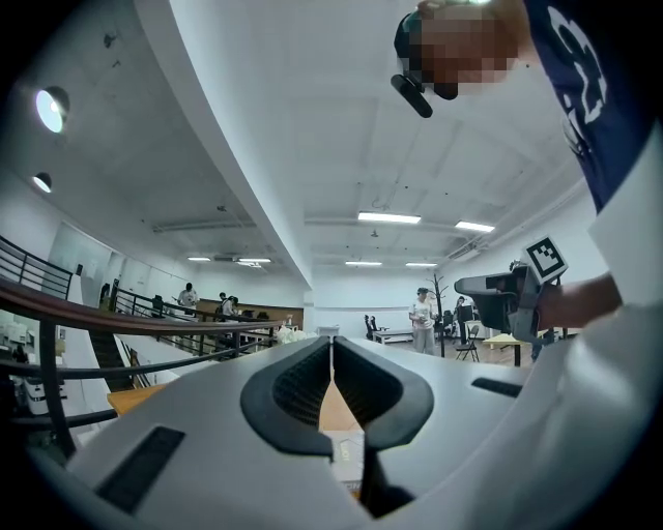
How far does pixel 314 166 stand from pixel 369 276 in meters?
4.091

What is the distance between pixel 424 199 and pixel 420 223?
846 mm

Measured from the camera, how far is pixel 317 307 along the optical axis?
5.340 metres

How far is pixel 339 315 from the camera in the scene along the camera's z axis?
5.287 metres

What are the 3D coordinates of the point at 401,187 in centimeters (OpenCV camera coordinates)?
(151.4, -158.5, 296.8)

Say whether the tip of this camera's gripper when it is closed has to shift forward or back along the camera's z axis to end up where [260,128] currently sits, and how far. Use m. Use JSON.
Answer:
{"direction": "forward", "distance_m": 1.166}

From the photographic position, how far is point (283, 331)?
0.475 meters

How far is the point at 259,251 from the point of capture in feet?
16.894

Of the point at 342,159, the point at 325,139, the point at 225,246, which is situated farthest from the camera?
the point at 225,246

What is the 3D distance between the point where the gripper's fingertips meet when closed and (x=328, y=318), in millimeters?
5485

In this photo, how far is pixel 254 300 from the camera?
5.219 meters

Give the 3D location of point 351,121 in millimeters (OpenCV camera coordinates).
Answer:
(329, -2092, 1852)

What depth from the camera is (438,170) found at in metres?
2.464

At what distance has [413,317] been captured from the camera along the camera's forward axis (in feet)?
9.267

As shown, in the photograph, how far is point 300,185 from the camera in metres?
2.994

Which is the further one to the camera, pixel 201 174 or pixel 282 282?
pixel 282 282

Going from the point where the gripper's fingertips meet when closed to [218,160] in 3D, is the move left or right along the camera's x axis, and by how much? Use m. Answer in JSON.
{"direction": "left", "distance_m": 0.882}

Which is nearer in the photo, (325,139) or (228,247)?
(325,139)

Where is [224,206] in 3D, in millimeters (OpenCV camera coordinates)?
(-1902, -1026, 2460)

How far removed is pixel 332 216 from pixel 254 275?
3575mm

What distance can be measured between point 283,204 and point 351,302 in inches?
161.77

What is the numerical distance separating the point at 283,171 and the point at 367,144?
1432 mm

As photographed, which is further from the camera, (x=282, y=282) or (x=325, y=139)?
(x=282, y=282)

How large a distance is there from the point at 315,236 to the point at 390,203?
219.0 centimetres

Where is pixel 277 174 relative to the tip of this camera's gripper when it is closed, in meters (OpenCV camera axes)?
(-0.709, -1.246, 1.789)

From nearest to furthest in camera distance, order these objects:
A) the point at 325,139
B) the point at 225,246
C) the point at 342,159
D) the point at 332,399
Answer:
the point at 332,399
the point at 325,139
the point at 342,159
the point at 225,246

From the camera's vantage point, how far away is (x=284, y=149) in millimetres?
2034
